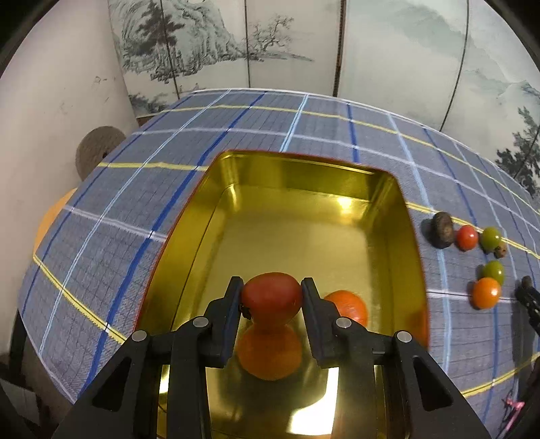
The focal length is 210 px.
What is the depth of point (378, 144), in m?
0.296
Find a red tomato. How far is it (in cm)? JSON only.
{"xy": [272, 296], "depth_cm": 10.0}
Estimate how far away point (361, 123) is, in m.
0.343
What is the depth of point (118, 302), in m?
0.148
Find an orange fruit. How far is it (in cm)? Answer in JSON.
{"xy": [270, 354], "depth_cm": 9.8}
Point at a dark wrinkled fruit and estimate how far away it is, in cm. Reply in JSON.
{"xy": [441, 221], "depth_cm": 16.5}
